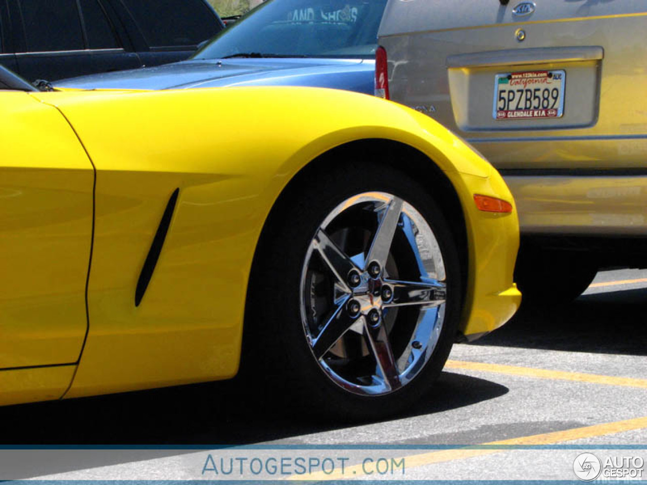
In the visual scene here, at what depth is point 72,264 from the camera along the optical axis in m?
3.13

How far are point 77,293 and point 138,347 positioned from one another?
9.6 inches

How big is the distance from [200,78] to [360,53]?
102 cm

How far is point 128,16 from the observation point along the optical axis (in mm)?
8766

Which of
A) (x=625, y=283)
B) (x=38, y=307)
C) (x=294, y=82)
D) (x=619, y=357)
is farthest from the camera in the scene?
(x=625, y=283)

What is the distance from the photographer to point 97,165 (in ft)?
10.4

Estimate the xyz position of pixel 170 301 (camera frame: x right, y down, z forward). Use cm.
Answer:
(-41, 16, 331)

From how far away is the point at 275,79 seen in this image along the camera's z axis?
19.9ft

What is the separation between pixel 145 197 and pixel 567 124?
2.32 metres

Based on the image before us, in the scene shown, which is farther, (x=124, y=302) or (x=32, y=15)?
(x=32, y=15)

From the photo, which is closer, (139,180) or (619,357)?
(139,180)

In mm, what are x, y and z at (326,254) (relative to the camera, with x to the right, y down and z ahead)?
(8, 35, 3650)

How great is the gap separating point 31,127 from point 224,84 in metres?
2.90

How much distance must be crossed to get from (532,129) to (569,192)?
31 centimetres

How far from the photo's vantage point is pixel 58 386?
10.4 feet

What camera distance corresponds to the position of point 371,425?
373cm

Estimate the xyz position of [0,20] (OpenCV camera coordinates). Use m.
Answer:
(-2.15, -1.47, 8.15)

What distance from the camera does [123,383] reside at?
10.8 feet

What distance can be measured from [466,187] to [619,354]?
1.40m

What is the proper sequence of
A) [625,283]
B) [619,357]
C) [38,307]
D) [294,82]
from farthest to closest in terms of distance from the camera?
1. [625,283]
2. [294,82]
3. [619,357]
4. [38,307]

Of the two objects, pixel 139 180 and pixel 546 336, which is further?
pixel 546 336

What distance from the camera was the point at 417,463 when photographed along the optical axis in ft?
10.8

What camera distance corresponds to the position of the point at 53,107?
3.26m
